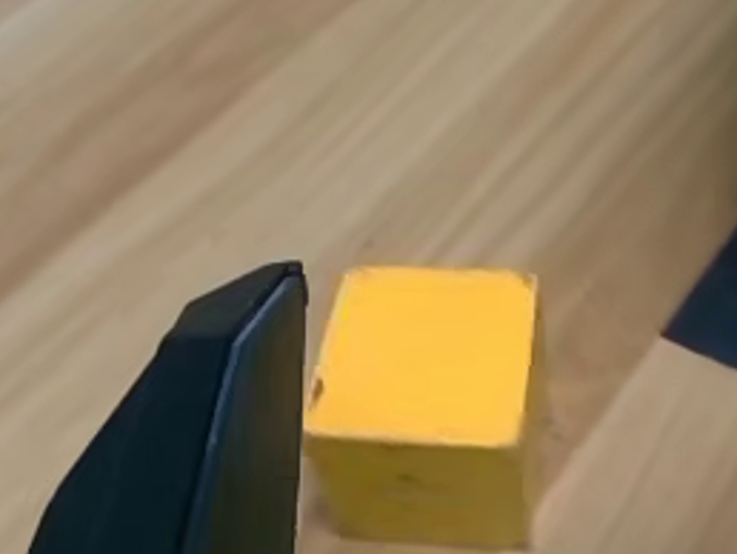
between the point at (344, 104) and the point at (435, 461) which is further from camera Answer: The point at (344, 104)
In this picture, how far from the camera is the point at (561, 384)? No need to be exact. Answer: 250 mm
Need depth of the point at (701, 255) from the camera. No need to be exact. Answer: 266 mm
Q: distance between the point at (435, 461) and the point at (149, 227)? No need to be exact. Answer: 124 mm
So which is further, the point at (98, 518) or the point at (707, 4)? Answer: The point at (707, 4)
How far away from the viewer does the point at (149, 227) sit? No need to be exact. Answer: 299 mm
